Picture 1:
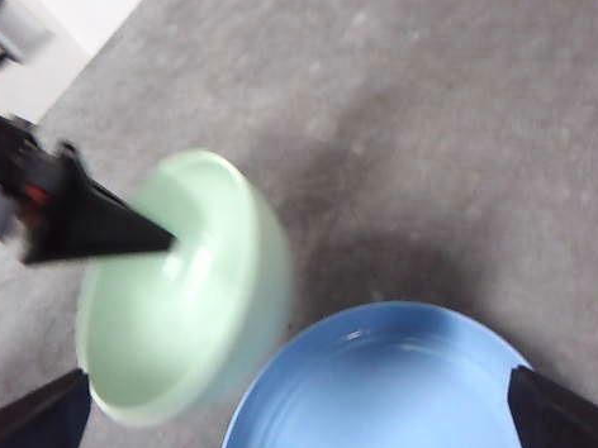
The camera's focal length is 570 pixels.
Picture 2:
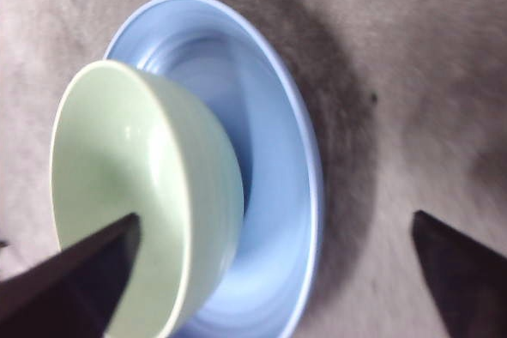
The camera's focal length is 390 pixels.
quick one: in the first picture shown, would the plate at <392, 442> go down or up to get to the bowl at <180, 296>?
up
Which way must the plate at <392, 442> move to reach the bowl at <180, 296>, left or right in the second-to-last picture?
left
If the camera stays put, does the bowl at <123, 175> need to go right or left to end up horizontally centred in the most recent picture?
right
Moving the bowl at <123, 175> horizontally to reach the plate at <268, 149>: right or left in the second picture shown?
right
